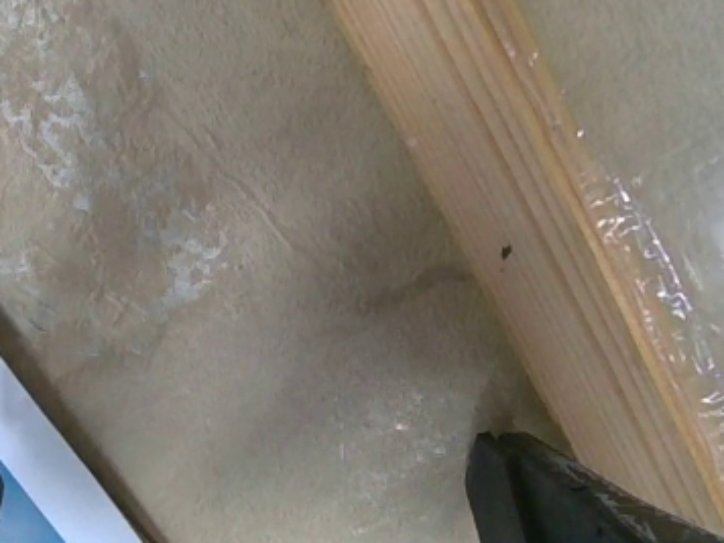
Checking: how far is pixel (354, 108) from my camera right now? Measure in centimeters. Roughly is fine.
=> approximately 13 centimeters
Where along the depth axis is pixel (651, 302), counting from the camera? Measure in centimeters. Roughly is fine.
=> approximately 14 centimeters
How far would I have to move to get from pixel (354, 108) to pixel (62, 371) in a straight line? Measure in centimeters. Roughly is fine.
=> approximately 7 centimeters
Tell me how far into the scene pixel (421, 118) sits, measured from the camera. Measure in centimeters. Roughly is fine.
=> approximately 13 centimeters
If I'm looking through this camera, how far away is pixel (615, 232)? Measure in centimeters. Roughly is fine.
=> approximately 14 centimeters
Work out which of pixel (62, 371) and pixel (629, 165) is closer to the camera.
=> pixel (629, 165)
